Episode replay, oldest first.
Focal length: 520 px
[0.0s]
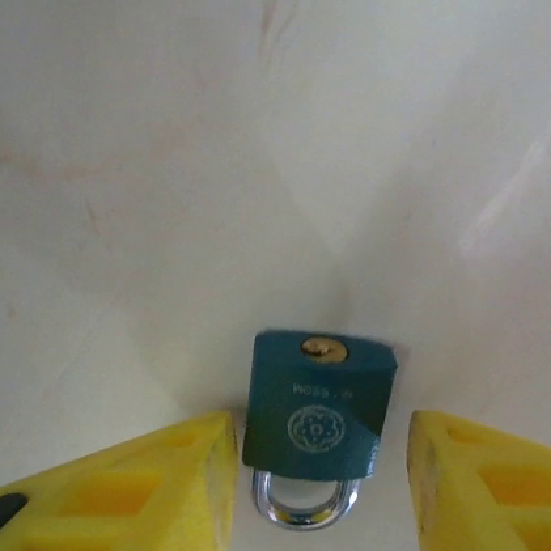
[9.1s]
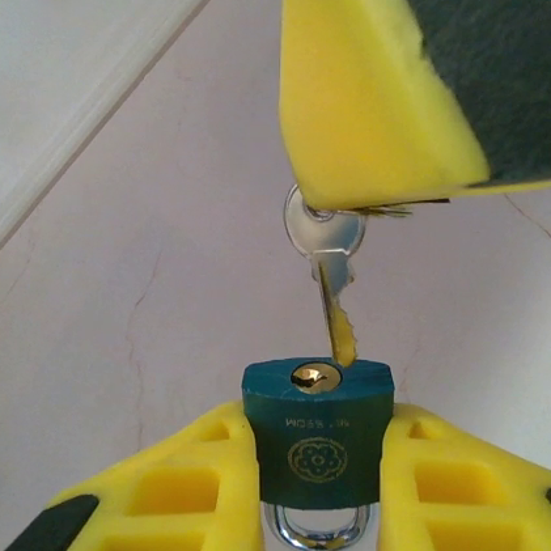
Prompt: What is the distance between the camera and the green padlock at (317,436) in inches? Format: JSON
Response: {"value_in": 3.2}

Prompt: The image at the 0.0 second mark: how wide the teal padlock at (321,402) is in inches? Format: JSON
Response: {"value_in": 0.9}

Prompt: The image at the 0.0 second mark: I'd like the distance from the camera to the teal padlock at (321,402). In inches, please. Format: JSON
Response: {"value_in": 3.4}

